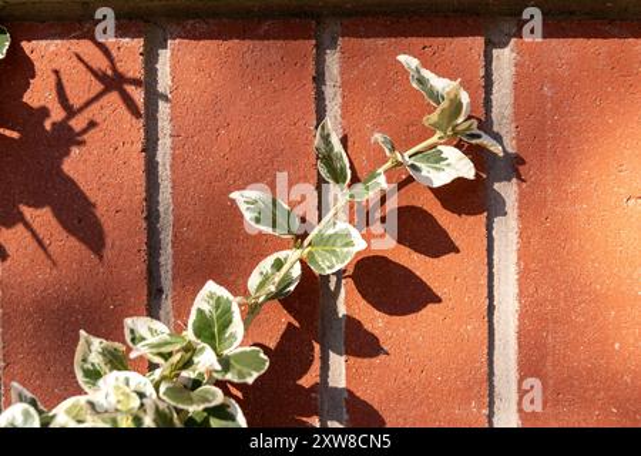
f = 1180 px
**Question:** Give an estimate of the distance between the variegated ivy leaf located at [215, 319] and the sunlit leaf located at [267, 213]. Give it in m. Digits only.
**Answer:** 0.052

**Question:** For my lab report, what is the width of the variegated ivy leaf located at [215, 319]? Give it in m. Digits only.
**Answer:** 0.023

**Question:** Estimate the camera's range to the sunlit leaf located at [267, 213]. Give it in m. Digits only.
**Answer:** 0.514

**Question:** For a two-finger grasp, how wide is the sunlit leaf located at [267, 213]? Give it in m. Digits only.
**Answer:** 0.015

**Question:** How much is the width of the ivy stem located at [326, 220]? Give it in m. Digits only.
**Answer:** 0.003

